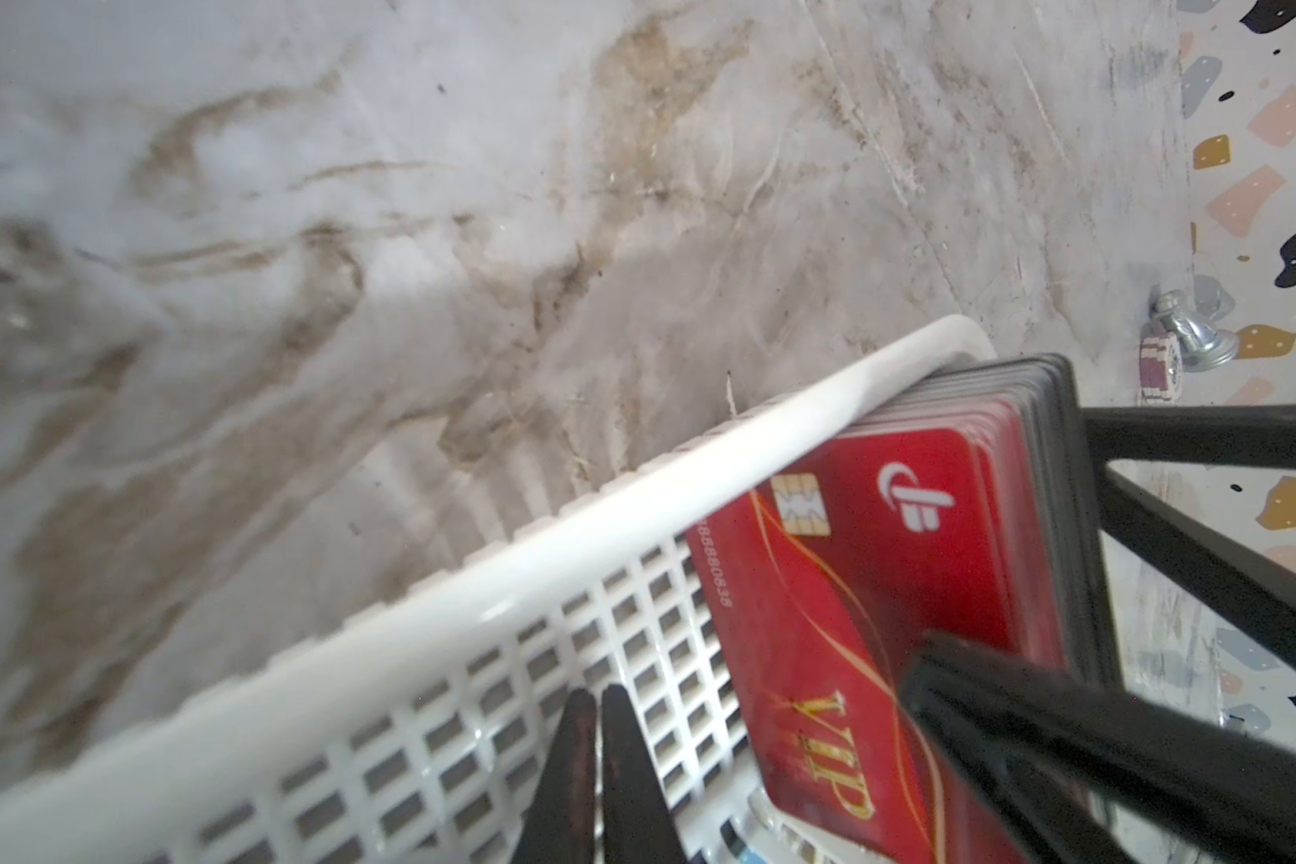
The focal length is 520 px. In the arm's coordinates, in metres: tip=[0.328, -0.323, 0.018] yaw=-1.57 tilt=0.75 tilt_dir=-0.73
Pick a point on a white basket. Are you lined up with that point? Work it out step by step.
White basket: at (373, 753)
Going straight down, the gripper lands at: (573, 710)
Error right in the picture ~ -0.036 m
Error up in the picture ~ 0.003 m
Picture right, in the arm's axes = (cos(yaw), sin(yaw)) = (cos(-1.57), sin(-1.57)) = (0.001, -1.000)
Picture up, in the arm's axes = (-sin(yaw), cos(yaw)) = (1.000, 0.001)
Move = error right * picture right + error up * picture up = -0.036 * (0.001, -1.000) + 0.003 * (1.000, 0.001) = (0.003, 0.036) m
New position = tip + move = (0.328, -0.323) + (0.003, 0.036) = (0.331, -0.287) m
Length of the move = sqrt(0.003**2 + 0.036**2) = 0.036 m
Lined up (within 0.02 m)? 0.036 >= 0.02, so no
